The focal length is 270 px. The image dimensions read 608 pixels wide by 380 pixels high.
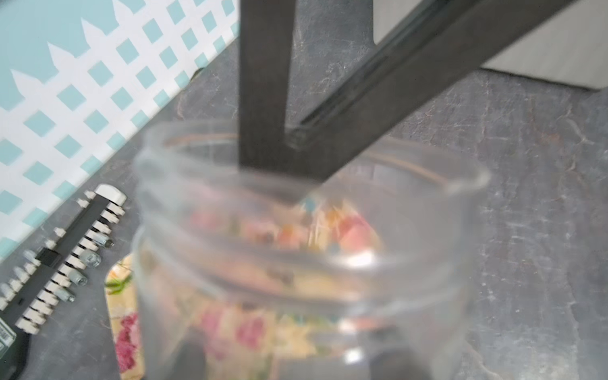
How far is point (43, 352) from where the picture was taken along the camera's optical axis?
0.298 meters

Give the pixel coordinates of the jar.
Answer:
[311,301]

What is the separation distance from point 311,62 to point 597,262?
0.450m

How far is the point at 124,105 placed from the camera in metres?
0.494

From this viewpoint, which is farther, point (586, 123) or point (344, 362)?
point (586, 123)

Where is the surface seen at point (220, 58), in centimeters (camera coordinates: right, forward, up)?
(-17.6, 56.7, 25.9)

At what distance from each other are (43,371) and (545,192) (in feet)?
1.972

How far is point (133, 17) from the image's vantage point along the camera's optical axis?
0.458 meters

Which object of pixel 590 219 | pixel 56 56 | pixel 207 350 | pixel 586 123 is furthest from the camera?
pixel 56 56

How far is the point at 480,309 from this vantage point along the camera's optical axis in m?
0.263

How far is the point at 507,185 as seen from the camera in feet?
1.067

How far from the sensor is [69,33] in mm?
396

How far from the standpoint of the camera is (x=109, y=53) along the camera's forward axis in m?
0.446

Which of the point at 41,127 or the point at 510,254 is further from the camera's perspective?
the point at 41,127

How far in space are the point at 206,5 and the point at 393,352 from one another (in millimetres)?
670

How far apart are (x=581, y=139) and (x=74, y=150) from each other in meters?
0.737

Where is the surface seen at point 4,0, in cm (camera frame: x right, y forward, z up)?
(-39.2, 33.1, 23.1)

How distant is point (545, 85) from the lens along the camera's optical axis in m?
0.393
